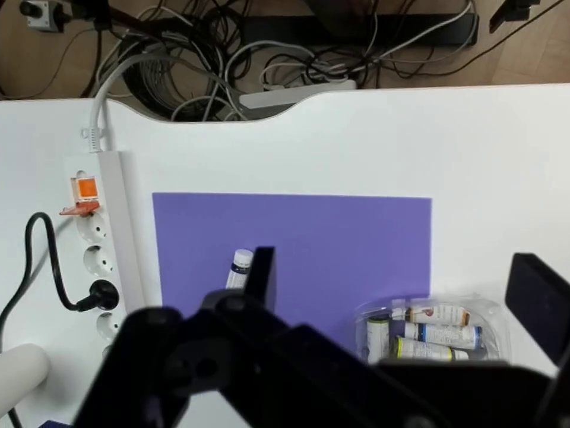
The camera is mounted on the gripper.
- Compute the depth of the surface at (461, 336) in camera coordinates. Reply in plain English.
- Around 17.7 in.
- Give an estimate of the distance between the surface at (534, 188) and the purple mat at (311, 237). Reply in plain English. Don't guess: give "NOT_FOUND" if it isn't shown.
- Estimated: 9.4 in.
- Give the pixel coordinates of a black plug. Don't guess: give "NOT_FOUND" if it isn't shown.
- (104, 293)
